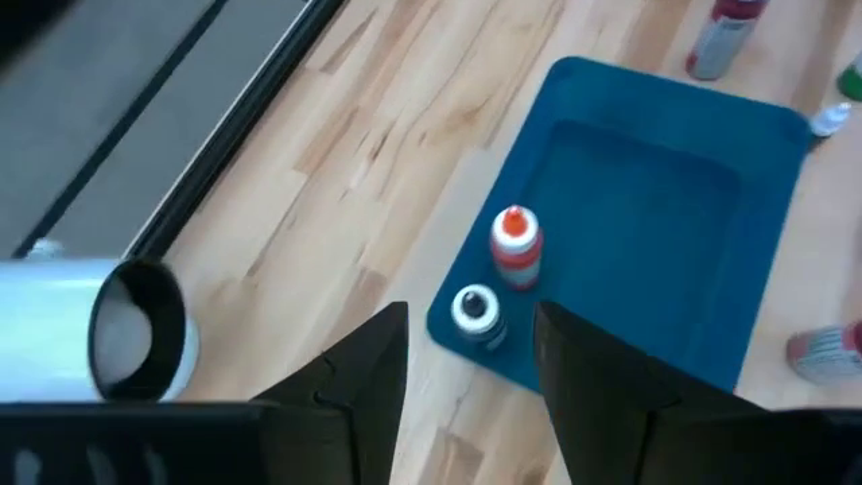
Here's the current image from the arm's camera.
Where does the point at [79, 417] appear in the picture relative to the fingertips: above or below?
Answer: below
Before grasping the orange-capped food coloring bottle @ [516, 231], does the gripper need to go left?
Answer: nope
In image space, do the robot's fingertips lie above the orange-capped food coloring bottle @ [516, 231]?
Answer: nope
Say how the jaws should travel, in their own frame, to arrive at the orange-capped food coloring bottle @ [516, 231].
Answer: right 40 mm; down 27 mm; forward 159 mm
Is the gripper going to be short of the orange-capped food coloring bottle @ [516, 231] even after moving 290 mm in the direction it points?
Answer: nope
